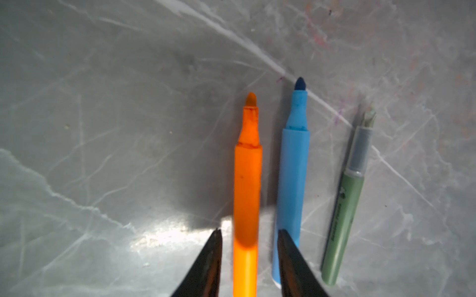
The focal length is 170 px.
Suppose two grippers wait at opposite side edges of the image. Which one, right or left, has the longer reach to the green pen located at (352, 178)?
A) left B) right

A

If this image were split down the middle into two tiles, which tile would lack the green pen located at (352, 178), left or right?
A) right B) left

B

